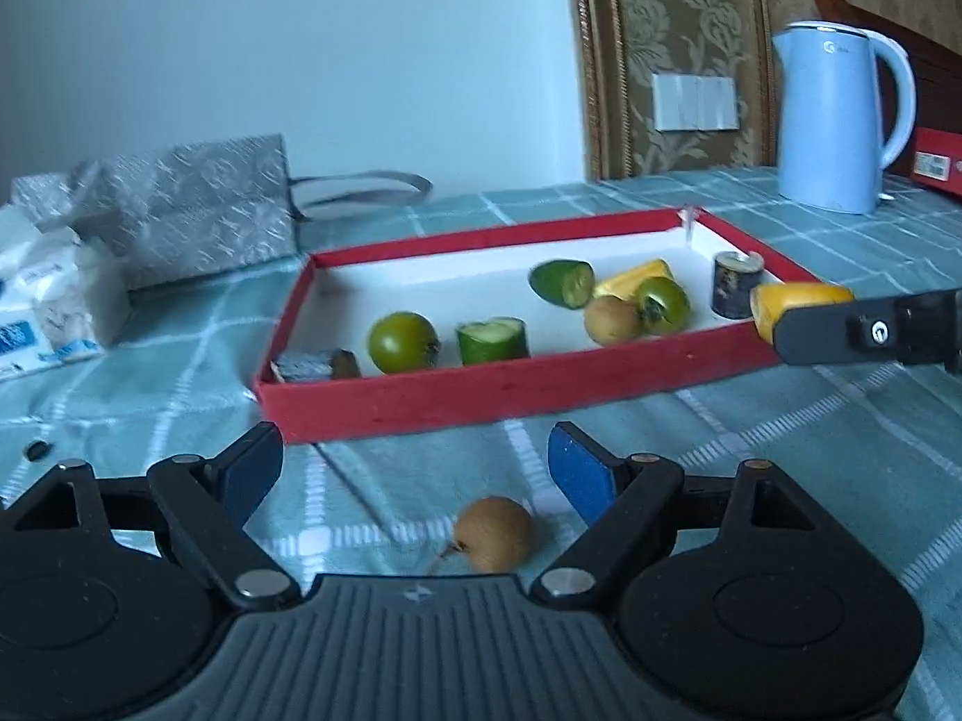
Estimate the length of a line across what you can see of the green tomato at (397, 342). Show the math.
Actual size ≈ 3.5 cm
Edges: (367, 346), (437, 337)
Apparent size = sqrt((437 - 367)^2 + (346 - 337)^2) = 71 px
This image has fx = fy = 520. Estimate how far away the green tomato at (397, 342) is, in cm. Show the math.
Distance = focal length * actual size / apparent size = 520 * 3.5 / 71 = 25.6 cm
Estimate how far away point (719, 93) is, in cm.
69.2
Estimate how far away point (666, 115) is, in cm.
69.6
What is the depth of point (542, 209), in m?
0.55
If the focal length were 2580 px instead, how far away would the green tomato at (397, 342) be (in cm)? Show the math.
Distance = focal length * actual size / apparent size = 2580 * 3.5 / 71 = 127.2 cm
